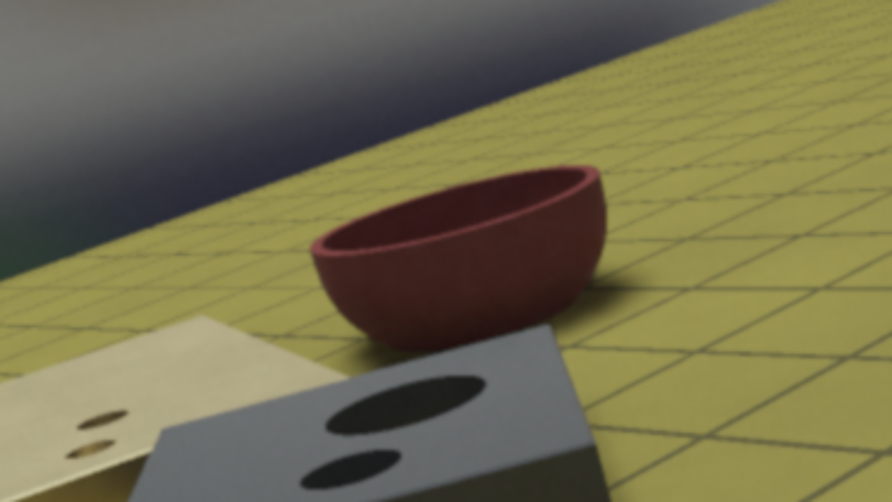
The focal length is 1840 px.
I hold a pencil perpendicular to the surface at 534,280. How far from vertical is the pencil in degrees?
66
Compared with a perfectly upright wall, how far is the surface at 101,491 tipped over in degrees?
0
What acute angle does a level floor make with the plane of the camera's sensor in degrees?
80
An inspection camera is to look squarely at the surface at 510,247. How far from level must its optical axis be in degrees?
5
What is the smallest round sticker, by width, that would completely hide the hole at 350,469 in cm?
1.8
